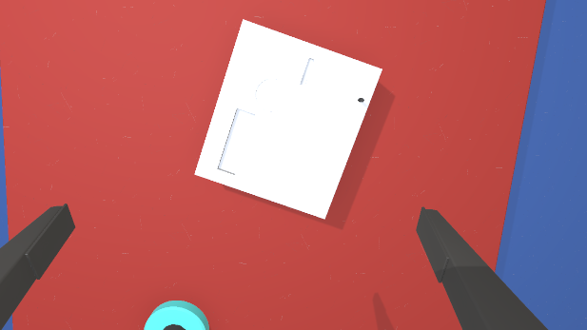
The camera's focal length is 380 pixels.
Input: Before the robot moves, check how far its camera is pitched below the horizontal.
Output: Around 80 deg
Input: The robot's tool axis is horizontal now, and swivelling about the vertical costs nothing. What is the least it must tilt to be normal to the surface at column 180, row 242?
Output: Around 90 deg
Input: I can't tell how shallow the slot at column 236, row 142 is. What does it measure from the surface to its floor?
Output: Around 0.8cm
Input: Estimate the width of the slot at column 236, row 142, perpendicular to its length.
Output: Around 2.2cm
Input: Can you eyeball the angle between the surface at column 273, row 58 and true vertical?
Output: Around 90 deg
